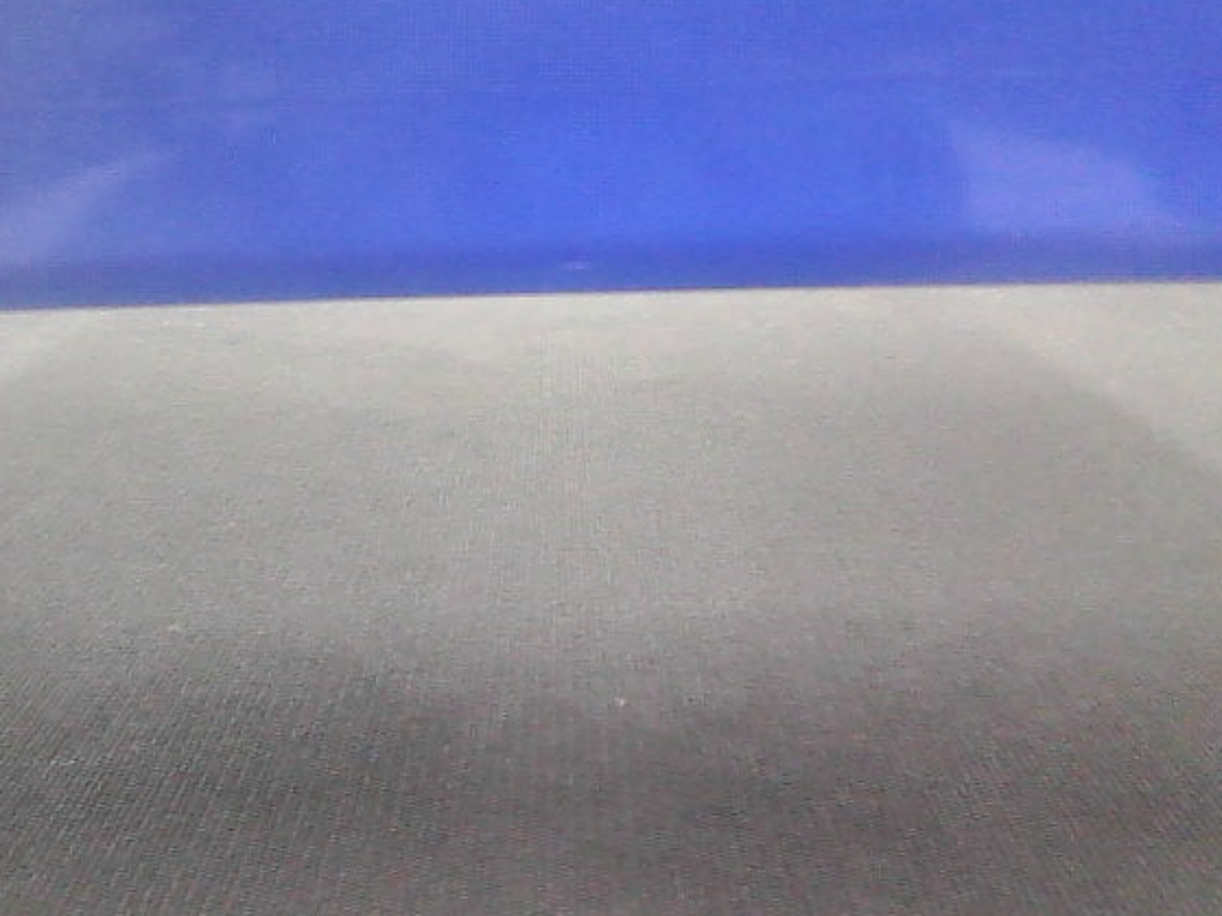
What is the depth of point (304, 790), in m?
0.286
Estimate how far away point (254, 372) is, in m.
0.627
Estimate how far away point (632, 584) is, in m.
0.388
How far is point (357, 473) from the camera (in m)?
0.490
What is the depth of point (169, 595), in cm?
38.6
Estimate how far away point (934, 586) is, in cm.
37.9
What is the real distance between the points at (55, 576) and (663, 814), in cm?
25.3
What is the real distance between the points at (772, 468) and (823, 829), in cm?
24.0
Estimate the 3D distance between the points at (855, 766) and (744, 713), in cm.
3.6
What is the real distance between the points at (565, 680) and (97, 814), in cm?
13.5
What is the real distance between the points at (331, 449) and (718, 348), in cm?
25.6
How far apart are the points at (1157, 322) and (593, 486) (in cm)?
42.3
